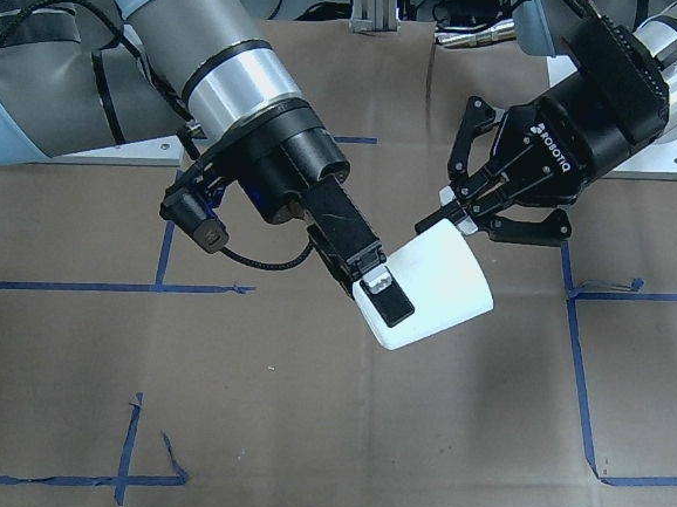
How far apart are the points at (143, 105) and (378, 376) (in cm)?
38.1
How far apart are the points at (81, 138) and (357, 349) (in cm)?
37.5
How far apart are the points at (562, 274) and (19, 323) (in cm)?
63.8
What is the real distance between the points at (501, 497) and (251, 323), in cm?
34.9
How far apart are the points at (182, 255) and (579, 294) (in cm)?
48.2
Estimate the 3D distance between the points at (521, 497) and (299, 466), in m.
0.236
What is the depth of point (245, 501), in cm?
83.6
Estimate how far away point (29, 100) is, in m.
0.632
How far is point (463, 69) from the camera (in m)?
1.138
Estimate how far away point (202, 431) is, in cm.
87.3
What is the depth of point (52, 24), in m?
0.628
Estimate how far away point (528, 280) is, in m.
0.993
